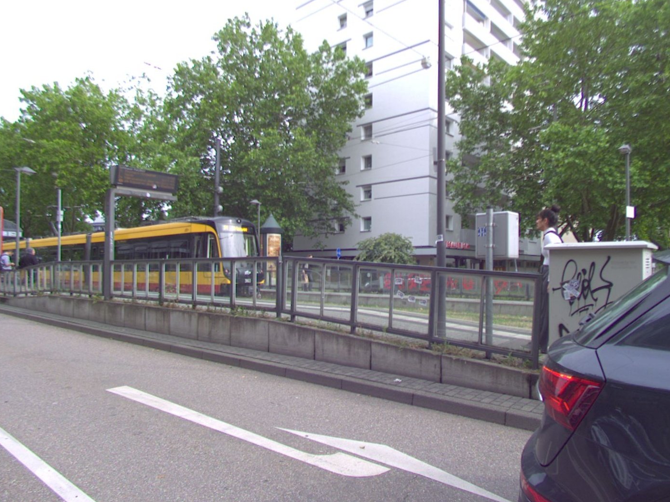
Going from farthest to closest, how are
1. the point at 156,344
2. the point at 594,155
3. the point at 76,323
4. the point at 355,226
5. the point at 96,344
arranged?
the point at 355,226
the point at 594,155
the point at 76,323
the point at 96,344
the point at 156,344

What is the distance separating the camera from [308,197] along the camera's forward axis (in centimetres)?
4193

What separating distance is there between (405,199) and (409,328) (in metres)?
35.1

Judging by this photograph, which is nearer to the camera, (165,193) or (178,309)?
(178,309)

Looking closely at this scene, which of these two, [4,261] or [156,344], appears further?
[4,261]

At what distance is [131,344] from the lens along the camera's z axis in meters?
9.17

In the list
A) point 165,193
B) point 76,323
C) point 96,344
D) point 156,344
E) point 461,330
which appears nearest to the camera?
point 461,330

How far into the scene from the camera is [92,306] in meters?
11.8

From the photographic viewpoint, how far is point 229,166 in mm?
38228

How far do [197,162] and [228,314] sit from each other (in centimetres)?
2889

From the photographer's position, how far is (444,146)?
18.6 feet

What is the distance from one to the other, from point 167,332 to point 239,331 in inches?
88.5

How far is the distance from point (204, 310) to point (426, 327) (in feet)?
13.6

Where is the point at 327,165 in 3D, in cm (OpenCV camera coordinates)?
(-58, -663, 3857)

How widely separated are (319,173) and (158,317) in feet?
110

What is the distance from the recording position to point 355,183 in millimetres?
44649

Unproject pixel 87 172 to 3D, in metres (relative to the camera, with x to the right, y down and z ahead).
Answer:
(-21.75, -6.67, 42.85)

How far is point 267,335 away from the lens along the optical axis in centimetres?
725

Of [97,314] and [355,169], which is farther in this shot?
[355,169]

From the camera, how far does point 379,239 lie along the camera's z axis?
34528 millimetres

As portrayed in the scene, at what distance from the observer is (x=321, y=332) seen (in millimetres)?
6488

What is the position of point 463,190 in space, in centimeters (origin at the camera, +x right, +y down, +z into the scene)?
(921, -416, 3401)

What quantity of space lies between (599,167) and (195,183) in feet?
91.8
